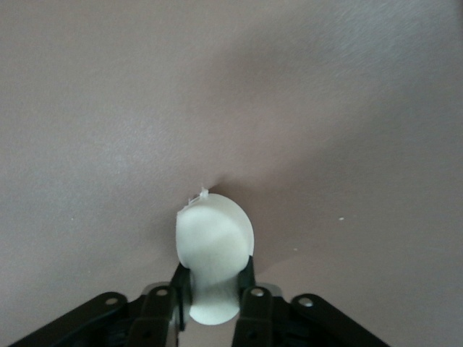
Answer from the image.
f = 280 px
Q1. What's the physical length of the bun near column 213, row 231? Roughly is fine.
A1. 3 inches.

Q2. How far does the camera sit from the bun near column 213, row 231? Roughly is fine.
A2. 5 inches.

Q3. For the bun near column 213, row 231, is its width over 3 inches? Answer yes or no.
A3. No.

